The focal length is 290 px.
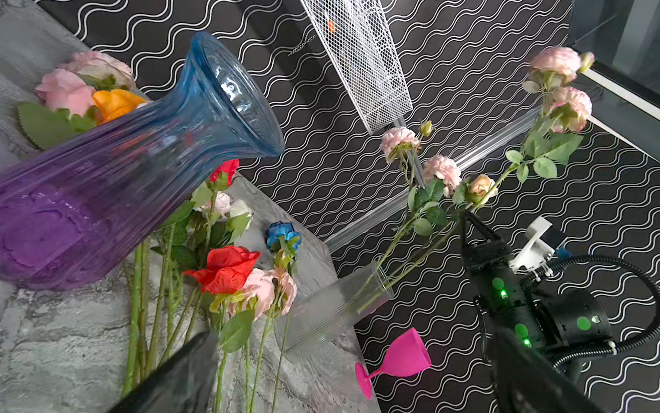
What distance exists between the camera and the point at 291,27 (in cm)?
54.6

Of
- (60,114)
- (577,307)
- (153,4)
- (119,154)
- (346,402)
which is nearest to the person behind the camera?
(119,154)

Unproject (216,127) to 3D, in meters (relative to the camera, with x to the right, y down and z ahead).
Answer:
(-0.078, -0.052, 0.206)

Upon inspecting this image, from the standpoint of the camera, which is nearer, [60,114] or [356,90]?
[60,114]

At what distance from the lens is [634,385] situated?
56.6cm

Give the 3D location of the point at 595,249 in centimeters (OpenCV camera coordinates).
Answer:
(66.5, 10.0, 67.9)

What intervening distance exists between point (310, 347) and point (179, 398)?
0.465 meters

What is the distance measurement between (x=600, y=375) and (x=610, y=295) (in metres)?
0.165

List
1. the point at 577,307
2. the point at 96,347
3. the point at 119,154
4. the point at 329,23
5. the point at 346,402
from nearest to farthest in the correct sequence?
the point at 119,154
the point at 96,347
the point at 577,307
the point at 329,23
the point at 346,402

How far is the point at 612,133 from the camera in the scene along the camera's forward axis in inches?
30.00

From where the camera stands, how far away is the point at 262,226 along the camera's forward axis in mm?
669

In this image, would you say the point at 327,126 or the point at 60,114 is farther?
the point at 327,126

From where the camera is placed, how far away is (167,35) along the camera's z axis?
0.500 m

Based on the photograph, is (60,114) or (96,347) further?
(60,114)

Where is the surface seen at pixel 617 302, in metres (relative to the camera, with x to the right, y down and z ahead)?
(0.652, 0.202, 0.621)

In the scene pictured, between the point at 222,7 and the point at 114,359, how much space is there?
1.613ft

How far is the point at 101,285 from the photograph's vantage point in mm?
310

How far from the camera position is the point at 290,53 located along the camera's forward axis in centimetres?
57.9

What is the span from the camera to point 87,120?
331 millimetres

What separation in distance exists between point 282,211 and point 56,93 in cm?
53.6

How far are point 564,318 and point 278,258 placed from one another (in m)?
0.432

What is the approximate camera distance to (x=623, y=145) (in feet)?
2.405

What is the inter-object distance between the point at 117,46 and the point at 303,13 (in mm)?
317
